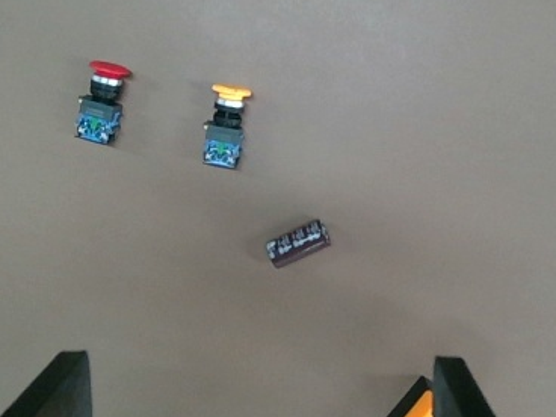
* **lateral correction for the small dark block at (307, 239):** right
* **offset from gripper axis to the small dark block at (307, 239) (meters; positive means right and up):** [0.02, -0.07]
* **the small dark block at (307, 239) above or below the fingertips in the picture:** above
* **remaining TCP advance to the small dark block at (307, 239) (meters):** 0.43
